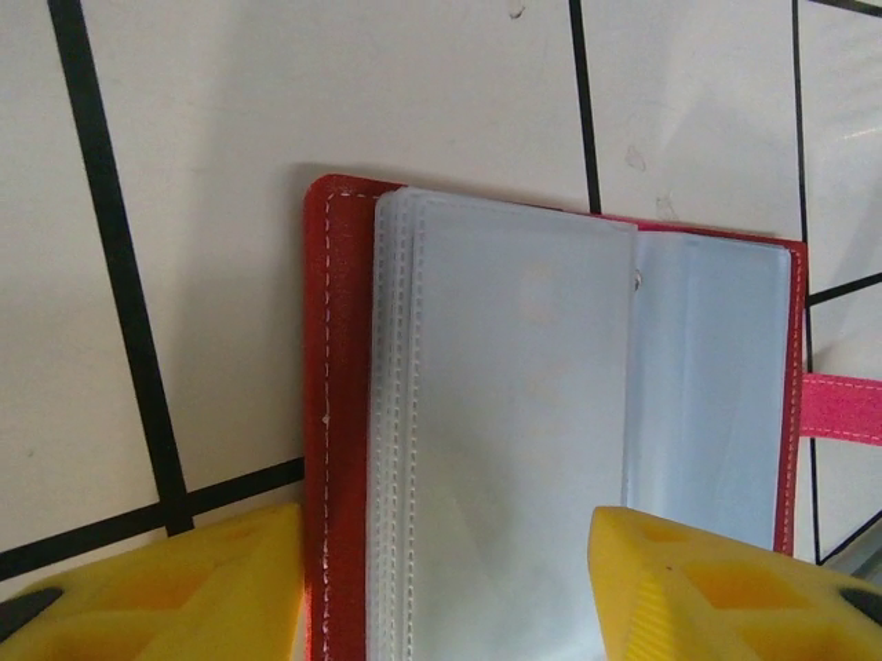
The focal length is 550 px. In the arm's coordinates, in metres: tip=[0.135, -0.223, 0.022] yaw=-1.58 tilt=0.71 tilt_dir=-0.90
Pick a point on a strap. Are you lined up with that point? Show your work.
Strap: at (841, 405)
Spot straight below the gripper: (439, 527)
Error right in the image ≈ 0.156 m
Error up in the image ≈ 0.007 m
Image right, in the arm's axes = (cos(yaw), sin(yaw)) = (cos(-1.58), sin(-1.58)) = (-0.009, -1.000)
Image up, in the arm's axes = (-sin(yaw), cos(yaw)) = (1.000, -0.009)
Move = error right × image right + error up × image up = 0.156 × (-0.009, -1.000) + 0.007 × (1.000, -0.009) = (0.006, -0.156) m
New position = tip + move = (0.135, -0.223) + (0.006, -0.156) = (0.141, -0.379) m
Distance to move = √(0.006² + (-0.156)²) = 0.156 m
Lined up (within 0.02 m)? 0.156 ≥ 0.02, so no
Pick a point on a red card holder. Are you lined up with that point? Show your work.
Red card holder: at (338, 205)
Spot straight below the gripper: (439, 527)
Error right in the image ≈ -0.017 m
Error up in the image ≈ 0.055 m
Image right, in the arm's axes = (cos(yaw), sin(yaw)) = (cos(-1.58), sin(-1.58)) = (-0.009, -1.000)
Image up, in the arm's axes = (-sin(yaw), cos(yaw)) = (1.000, -0.009)
Move = error right × image right + error up × image up = -0.017 × (-0.009, -1.000) + 0.055 × (1.000, -0.009) = (0.055, 0.017) m
New position = tip + move = (0.135, -0.223) + (0.055, 0.017) = (0.190, -0.206) m
Distance to move = √(0.055² + 0.017²) = 0.058 m
Lined up (within 0.02 m)? 0.058 ≥ 0.02, so no
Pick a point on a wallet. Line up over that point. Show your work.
Wallet: at (521, 368)
Spot straight below the gripper: (439, 527)
Error right in the image ≈ 0.018 m
Error up in the image ≈ 0.027 m
Image right, in the arm's axes = (cos(yaw), sin(yaw)) = (cos(-1.58), sin(-1.58)) = (-0.009, -1.000)
Image up, in the arm's axes = (-sin(yaw), cos(yaw)) = (1.000, -0.009)
Move = error right × image right + error up × image up = 0.018 × (-0.009, -1.000) + 0.027 × (1.000, -0.009) = (0.027, -0.018) m
New position = tip + move = (0.135, -0.223) + (0.027, -0.018) = (0.162, -0.241) m
Distance to move = √(0.027² + (-0.018)²) = 0.032 m
Lined up to begin with (within 0.02 m)? 0.032 ≥ 0.02, so no
